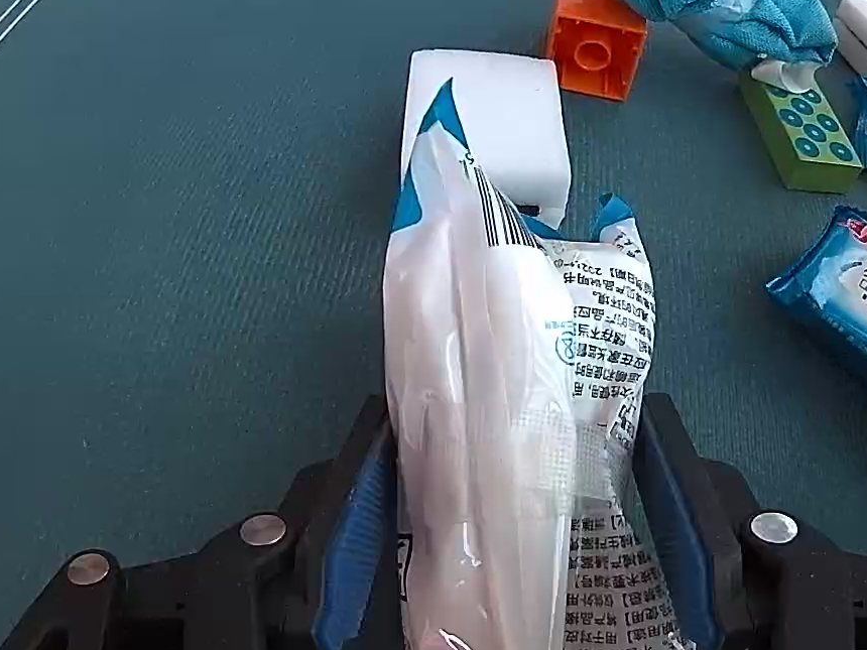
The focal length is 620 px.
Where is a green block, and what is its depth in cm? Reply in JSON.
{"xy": [813, 155], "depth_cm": 19.7}
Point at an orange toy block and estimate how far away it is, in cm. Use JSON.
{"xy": [595, 37], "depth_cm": 20.3}
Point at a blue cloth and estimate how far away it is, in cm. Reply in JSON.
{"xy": [757, 14], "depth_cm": 19.9}
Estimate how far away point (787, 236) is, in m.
0.192
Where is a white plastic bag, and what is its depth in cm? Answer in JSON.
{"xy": [477, 305], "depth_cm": 9.8}
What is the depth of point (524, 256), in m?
0.101
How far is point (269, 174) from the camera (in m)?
0.178
